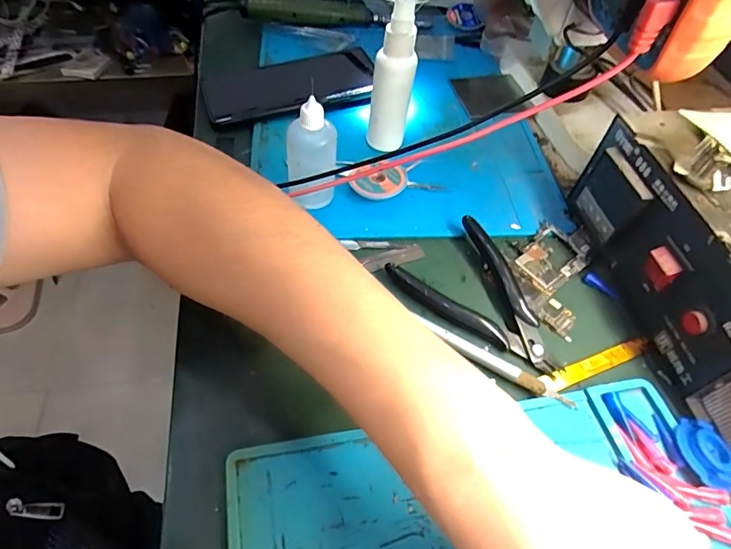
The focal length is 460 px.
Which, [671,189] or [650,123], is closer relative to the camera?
[671,189]

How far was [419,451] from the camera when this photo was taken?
0.16 meters

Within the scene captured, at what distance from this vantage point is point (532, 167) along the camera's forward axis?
393 millimetres

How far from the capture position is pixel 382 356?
17.7cm

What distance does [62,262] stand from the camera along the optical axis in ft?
0.73

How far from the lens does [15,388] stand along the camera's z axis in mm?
1035

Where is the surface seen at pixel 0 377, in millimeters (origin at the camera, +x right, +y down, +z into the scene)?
(-861, 242, 1032)

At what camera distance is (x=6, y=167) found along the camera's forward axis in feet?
0.63

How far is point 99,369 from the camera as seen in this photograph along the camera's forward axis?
111.5 cm

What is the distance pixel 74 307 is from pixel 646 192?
48.27 inches

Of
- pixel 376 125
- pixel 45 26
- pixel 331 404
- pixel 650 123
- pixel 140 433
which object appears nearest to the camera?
pixel 331 404

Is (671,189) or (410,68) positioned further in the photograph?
(410,68)

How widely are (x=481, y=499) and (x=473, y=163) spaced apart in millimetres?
297

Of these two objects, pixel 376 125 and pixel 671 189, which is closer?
pixel 671 189

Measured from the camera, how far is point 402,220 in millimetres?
355

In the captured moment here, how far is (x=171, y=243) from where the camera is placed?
0.21 metres

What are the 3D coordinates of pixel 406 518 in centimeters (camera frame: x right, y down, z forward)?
(2.0, 12.1, 23.2)

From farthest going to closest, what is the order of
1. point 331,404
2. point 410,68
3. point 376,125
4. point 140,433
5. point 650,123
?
point 140,433
point 376,125
point 410,68
point 650,123
point 331,404

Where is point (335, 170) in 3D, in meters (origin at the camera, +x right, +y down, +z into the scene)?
(-0.021, -0.072, 0.323)

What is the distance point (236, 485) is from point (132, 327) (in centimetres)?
106.7

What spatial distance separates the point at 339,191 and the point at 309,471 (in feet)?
0.68

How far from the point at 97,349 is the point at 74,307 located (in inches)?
4.75

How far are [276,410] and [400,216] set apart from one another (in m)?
0.17
